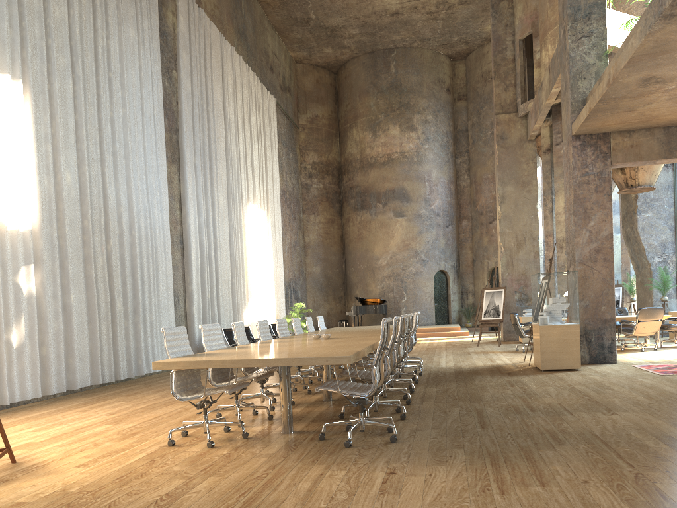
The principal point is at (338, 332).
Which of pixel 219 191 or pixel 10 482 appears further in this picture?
pixel 219 191

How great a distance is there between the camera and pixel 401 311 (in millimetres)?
23751

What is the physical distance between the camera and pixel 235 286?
1574cm

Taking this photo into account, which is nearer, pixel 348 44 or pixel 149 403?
pixel 149 403

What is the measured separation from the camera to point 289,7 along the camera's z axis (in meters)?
19.9

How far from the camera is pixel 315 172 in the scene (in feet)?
81.2

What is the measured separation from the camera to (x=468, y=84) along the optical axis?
24556mm

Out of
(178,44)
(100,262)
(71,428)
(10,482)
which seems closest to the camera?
(10,482)

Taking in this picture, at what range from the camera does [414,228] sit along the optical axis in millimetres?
23616

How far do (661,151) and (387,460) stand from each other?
8192mm

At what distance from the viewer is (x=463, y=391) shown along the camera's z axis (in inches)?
293

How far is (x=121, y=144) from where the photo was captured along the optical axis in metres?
10.5

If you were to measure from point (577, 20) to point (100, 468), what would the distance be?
32.7 feet

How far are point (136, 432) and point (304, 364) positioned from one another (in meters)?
2.30

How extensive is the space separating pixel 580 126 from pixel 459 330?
1241 centimetres

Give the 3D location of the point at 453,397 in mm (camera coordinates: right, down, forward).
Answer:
(1369, 779, 6936)

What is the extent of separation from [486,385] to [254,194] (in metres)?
11.9

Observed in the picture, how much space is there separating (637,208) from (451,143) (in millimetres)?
10570

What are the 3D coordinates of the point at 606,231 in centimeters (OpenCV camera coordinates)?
(448, -168, 971)

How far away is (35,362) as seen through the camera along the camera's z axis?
26.4 ft

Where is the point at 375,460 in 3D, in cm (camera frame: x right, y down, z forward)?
(27, 93, 423)

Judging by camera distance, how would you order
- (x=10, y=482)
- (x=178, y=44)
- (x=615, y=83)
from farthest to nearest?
(x=178, y=44), (x=615, y=83), (x=10, y=482)

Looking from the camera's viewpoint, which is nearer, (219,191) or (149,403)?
(149,403)
